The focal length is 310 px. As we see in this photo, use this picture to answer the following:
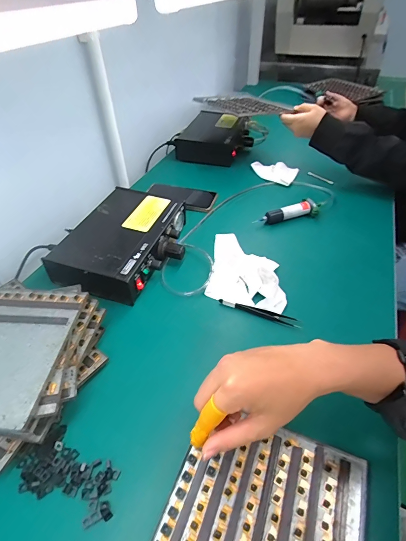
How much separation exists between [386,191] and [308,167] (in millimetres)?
186

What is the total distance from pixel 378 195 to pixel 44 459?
77.8cm

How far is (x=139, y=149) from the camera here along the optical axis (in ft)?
3.206

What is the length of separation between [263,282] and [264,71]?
63.70 inches

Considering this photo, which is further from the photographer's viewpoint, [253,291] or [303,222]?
[303,222]

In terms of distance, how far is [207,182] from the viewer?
0.885 m

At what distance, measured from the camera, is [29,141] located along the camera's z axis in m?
0.638

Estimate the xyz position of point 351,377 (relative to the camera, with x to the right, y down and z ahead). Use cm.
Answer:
(13.2, 9.5, 27.8)

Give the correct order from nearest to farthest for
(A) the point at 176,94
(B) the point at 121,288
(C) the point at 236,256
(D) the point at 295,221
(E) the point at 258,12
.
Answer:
(B) the point at 121,288 → (C) the point at 236,256 → (D) the point at 295,221 → (A) the point at 176,94 → (E) the point at 258,12

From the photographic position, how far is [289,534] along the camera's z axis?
29.3 cm

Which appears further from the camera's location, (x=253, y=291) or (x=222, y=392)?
(x=253, y=291)

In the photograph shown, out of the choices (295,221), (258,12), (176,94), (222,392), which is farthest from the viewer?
(258,12)

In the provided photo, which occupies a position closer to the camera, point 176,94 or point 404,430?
point 404,430

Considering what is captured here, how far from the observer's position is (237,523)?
0.302 m

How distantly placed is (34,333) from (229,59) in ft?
4.415

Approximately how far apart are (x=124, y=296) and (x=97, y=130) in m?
0.455

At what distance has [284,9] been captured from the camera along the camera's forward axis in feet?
4.682

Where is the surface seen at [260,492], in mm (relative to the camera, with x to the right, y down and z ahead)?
(58, 225, 318)

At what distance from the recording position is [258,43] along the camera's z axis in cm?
128.4

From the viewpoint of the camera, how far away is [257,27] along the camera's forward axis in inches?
47.65

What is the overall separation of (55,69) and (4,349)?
0.546 m

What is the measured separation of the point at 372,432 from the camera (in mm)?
353

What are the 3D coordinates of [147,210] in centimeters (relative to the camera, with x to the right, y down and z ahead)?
(-10.5, -11.5, 59.9)
